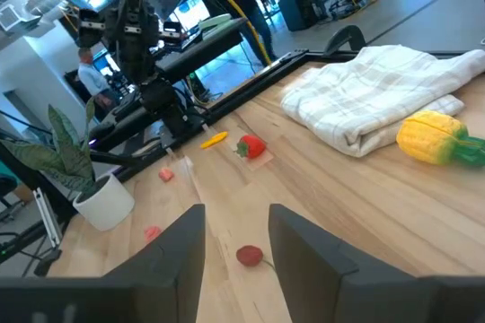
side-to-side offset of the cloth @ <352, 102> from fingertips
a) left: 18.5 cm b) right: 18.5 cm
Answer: b
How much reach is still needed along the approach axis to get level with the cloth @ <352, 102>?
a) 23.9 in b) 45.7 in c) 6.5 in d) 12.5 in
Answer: d
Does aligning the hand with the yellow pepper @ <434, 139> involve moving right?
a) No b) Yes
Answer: b
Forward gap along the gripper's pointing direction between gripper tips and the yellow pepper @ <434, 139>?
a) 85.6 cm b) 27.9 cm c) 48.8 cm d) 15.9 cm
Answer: d
